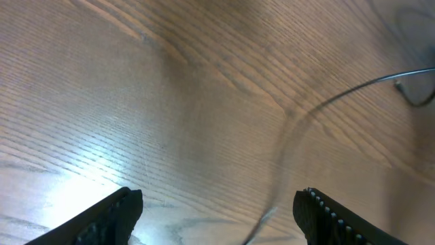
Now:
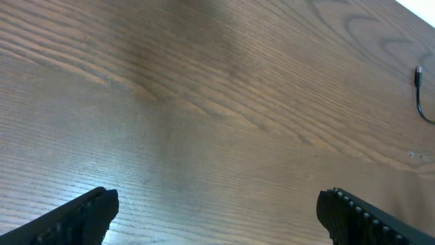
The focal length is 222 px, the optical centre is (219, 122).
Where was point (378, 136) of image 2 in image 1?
[404, 142]
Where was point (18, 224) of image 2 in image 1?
[39, 164]
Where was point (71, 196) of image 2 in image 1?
[90, 147]
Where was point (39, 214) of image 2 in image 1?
[58, 158]
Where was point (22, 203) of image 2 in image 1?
[43, 144]
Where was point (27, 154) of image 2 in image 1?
[53, 98]
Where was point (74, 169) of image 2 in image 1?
[96, 120]
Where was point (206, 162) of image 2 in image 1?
[227, 137]
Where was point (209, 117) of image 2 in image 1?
[237, 91]
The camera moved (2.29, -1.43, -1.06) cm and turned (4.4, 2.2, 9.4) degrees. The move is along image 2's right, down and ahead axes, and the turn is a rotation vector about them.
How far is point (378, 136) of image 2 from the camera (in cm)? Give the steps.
In image 1: (404, 142)
Lens distortion: small
Corrected for the turn = (404, 142) rotated by (-4.4, -2.2, -9.4) degrees = (393, 129)
Shift in x = 393 - 378 = 15 px
Pixels from centre = 393 - 219 = 174 px
Depth = (focal length * move right - pixels from centre * move ahead) / shift = (222 * 2.29 - 174 * (-1.06)) / 15 = (508.38 - (-184.44)) / 15 = 692.82 / 15 = 46.2 cm
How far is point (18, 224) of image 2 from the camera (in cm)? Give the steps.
In image 1: (39, 164)
Lens distortion: small
Corrected for the turn = (39, 164) rotated by (-4.4, -2.2, -9.4) degrees = (31, 215)
Shift in x = 31 - 18 = 13 px
Pixels from centre = 31 - 219 = -188 px
Depth = (focal length * move right - pixels from centre * move ahead) / shift = (222 * 2.29 - (-188) * (-1.06)) / 13 = (508.38 - 199.28) / 13 = 309.1 / 13 = 23.8 cm
